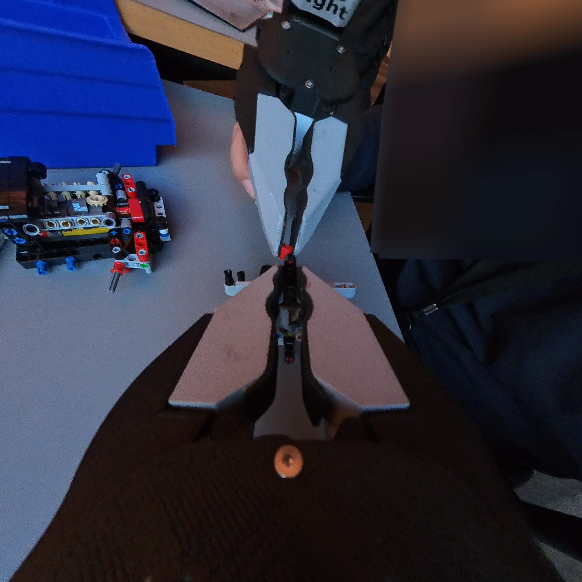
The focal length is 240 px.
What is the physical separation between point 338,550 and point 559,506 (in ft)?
5.394

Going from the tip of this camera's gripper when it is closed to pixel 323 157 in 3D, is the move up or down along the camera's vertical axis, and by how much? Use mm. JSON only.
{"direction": "up", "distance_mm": 74}

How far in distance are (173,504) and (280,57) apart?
220 millimetres

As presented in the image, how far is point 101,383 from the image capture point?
0.498 feet

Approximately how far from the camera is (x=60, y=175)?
0.216 meters

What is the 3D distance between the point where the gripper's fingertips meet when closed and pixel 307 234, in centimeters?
2.5

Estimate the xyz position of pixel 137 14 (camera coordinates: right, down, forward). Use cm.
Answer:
(-18.2, -32.8, 28.9)

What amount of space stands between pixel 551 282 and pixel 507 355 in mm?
74

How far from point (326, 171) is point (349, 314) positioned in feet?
0.362

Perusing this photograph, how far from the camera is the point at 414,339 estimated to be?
0.993 feet

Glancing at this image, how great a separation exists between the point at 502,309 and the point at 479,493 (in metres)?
0.255

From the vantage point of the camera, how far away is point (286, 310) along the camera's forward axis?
14.8 centimetres

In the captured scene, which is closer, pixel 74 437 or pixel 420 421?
pixel 420 421

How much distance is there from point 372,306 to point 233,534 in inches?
9.30

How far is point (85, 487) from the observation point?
1.94 inches

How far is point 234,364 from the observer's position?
75 mm

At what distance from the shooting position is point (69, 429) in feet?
0.448

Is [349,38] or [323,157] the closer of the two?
[323,157]

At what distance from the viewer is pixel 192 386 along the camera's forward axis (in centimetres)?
6.9

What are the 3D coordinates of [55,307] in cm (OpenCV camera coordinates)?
(-15.8, 1.1, 16.4)

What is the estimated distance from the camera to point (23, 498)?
0.119 m

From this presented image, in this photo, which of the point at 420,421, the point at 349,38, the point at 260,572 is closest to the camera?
the point at 260,572

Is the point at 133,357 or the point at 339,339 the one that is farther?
the point at 133,357

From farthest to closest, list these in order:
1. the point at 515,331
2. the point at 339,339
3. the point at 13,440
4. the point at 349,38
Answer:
1. the point at 349,38
2. the point at 515,331
3. the point at 13,440
4. the point at 339,339

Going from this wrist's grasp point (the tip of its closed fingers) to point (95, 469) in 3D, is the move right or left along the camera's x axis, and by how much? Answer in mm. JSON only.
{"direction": "left", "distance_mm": 41}

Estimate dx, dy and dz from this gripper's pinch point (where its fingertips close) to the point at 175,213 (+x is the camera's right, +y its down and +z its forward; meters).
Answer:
(-0.111, -0.060, 0.082)

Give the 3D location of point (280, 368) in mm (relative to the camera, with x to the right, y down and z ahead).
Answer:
(-8, 61, 192)
